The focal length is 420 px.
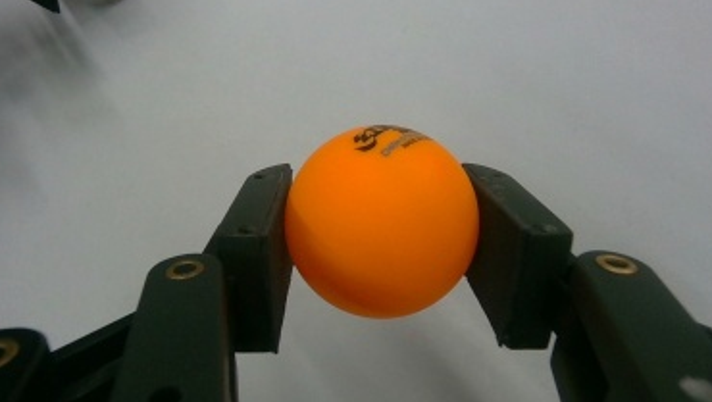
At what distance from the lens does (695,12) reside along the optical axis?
0.604 feet

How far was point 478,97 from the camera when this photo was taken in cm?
18.7

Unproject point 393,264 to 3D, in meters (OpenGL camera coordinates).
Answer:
(0.007, -0.012, -0.080)

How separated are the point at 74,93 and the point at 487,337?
0.269 metres

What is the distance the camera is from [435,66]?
0.200 meters

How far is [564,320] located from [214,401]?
6.1 cm

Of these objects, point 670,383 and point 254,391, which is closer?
point 670,383

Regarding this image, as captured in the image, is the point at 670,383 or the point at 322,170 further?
the point at 322,170

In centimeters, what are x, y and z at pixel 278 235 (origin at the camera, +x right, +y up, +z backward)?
(-1.6, -0.7, -8.4)

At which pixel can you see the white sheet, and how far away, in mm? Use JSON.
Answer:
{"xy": [562, 83], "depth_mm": 181}

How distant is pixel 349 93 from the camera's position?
7.99 inches

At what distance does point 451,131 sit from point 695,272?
9.8cm

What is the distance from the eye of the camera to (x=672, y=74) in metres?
0.173

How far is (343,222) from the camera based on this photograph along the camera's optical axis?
0.081 meters

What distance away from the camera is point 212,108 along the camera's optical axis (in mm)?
219

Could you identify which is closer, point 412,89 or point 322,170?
point 322,170

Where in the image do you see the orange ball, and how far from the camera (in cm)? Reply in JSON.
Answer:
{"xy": [381, 220], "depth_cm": 8.0}

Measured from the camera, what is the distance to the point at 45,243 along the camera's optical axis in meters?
0.201

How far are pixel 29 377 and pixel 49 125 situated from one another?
0.247 m
